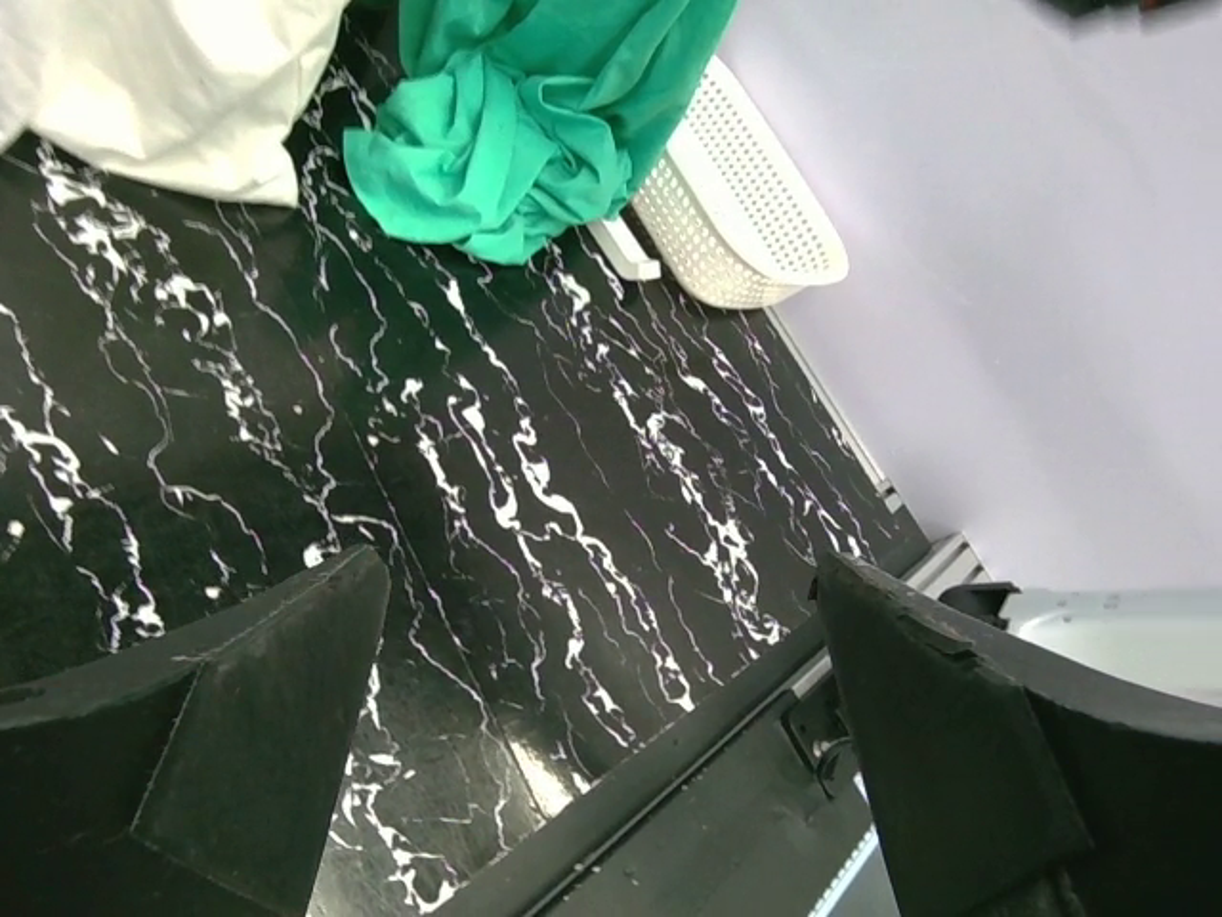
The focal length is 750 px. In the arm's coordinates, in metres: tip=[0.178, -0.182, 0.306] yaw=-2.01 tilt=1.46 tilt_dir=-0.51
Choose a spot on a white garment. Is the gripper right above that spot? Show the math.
White garment: pixel (172, 94)
Where the gripper would land: (271, 781)
Offset right in the picture ≈ -0.155 m
Offset up in the picture ≈ 0.335 m
Picture right, in the arm's axes = (cos(yaw), sin(yaw)) = (cos(-2.01), sin(-2.01)) = (-0.425, -0.905)
Picture up, in the arm's axes = (-sin(yaw), cos(yaw)) = (0.905, -0.425)
Move = offset right × picture right + offset up × picture up = -0.155 × (-0.425, -0.905) + 0.335 × (0.905, -0.425) = (0.369, -0.002) m
Target = tip + move = (0.178, -0.182) + (0.369, -0.002) = (0.547, -0.184) m
Distance to move = √(0.369² + (-0.002)²) = 0.369 m
Lined up (within 0.02 m)? 0.369 ≥ 0.02, so no
